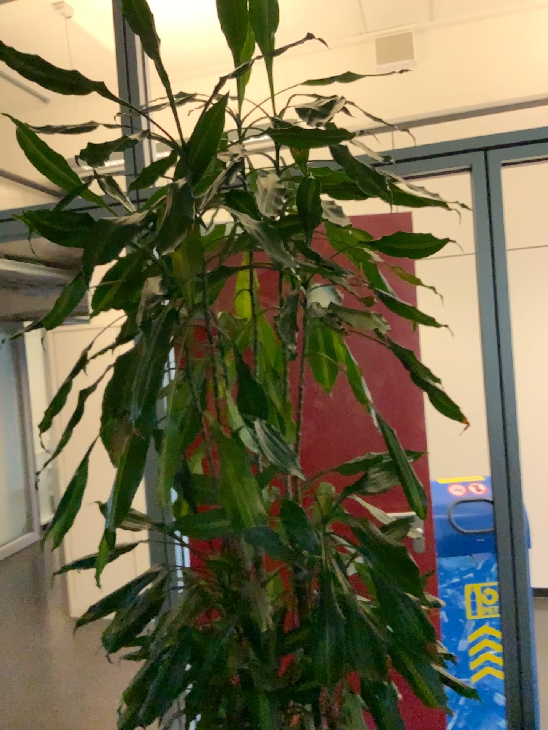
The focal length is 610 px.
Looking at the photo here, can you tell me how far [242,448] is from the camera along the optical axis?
110cm

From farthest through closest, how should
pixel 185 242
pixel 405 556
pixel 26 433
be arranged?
pixel 26 433
pixel 185 242
pixel 405 556

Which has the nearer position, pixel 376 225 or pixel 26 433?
pixel 376 225

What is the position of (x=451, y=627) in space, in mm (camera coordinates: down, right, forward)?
(966, 636, 2189)

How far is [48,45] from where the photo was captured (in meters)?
3.56

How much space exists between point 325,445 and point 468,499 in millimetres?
576

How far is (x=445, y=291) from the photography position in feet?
13.0

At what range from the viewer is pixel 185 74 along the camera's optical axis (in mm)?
3953

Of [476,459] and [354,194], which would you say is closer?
[354,194]

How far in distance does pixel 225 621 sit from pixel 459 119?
11.4 ft

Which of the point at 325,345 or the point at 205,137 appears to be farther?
the point at 325,345

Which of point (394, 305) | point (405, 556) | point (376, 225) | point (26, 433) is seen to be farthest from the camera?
point (26, 433)

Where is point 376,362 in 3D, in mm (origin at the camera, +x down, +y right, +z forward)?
(18, 368, 2170)

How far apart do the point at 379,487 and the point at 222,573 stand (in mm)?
345

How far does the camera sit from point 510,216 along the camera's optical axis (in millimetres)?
3609

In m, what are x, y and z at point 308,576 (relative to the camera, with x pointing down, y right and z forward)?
(0.44, 0.07, 1.23)

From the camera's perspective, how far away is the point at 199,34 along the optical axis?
3.91m

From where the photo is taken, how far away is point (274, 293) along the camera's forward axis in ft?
4.63

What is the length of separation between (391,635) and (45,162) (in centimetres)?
97

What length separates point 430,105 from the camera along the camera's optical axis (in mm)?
3809

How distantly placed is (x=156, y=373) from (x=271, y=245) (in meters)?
0.25

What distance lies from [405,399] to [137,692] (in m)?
1.40

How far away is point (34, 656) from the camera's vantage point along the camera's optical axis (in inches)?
135
